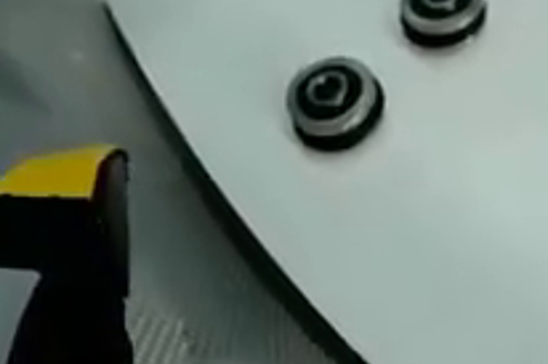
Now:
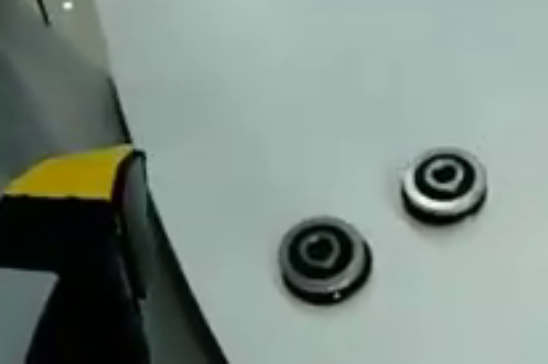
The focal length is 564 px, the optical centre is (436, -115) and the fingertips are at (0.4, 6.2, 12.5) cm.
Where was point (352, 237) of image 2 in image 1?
[360, 73]
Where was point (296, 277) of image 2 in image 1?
[306, 122]
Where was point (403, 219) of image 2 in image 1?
[403, 45]
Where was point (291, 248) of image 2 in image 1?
[298, 93]
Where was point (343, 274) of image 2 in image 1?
[353, 110]
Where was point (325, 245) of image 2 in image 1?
[333, 84]
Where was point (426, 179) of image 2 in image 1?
[423, 1]
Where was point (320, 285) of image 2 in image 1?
[332, 126]
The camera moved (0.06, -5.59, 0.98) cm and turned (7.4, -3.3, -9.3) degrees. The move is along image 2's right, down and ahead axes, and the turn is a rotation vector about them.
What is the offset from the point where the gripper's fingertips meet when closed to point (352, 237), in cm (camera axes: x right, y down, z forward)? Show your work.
Same point in image 1: (360, 73)
Lens distortion: too large to triangulate
Depth ≈ 22.3 cm
Right of the camera ≈ -3.9 cm
Down from the camera ≈ 16.4 cm
Offset = (right, down, depth) - fingertips = (-3.9, 16.4, 22.3) - (0.4, 6.2, 12.5) = (-4.3, 10.2, 9.8) cm
Between the fingers? no
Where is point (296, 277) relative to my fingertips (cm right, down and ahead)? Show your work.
Same point in image 1: (306, 122)
Lens distortion: too large to triangulate
Depth ≈ 20.4 cm
Right of the camera ≈ -6.3 cm
Down from the camera ≈ 17.8 cm
Offset = (right, down, depth) - fingertips = (-6.3, 17.8, 20.4) - (0.4, 6.2, 12.5) = (-6.7, 11.6, 7.9) cm
Between the fingers? no
